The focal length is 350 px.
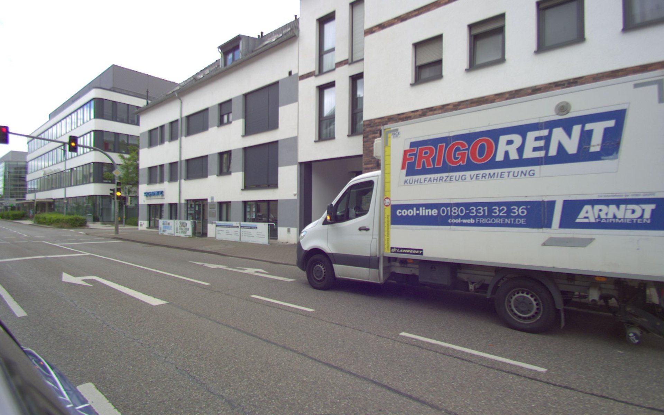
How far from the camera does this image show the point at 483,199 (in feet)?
15.3

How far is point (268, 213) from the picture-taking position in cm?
1691

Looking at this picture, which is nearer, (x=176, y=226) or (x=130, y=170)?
(x=176, y=226)

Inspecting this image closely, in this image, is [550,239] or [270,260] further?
[270,260]

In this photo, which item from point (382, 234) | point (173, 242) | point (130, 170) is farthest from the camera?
point (130, 170)

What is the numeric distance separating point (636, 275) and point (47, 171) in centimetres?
7085

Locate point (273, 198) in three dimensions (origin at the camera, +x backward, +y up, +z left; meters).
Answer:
(-16.37, 0.37, 2.54)

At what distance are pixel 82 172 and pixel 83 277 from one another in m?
44.0

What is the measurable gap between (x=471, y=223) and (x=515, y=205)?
59 cm

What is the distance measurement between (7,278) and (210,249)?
265 inches

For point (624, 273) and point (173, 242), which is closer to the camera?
point (624, 273)

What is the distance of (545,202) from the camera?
4.23 meters

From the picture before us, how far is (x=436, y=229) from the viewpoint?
5088 mm

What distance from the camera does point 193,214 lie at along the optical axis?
21967 mm

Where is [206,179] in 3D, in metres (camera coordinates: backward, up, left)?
(-20.56, 1.56, 7.19)

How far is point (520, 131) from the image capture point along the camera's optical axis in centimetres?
440

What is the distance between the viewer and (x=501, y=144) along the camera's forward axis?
14.9 ft

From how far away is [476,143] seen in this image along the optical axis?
15.6ft

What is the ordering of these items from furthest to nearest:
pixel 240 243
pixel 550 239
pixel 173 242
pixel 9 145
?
pixel 9 145
pixel 173 242
pixel 240 243
pixel 550 239

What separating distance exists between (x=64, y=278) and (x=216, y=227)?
12.1 meters

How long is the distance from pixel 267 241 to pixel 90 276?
7.72m

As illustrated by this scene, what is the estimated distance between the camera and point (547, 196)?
4.17 m

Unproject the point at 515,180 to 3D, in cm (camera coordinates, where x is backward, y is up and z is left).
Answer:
(-441, 33, -241)
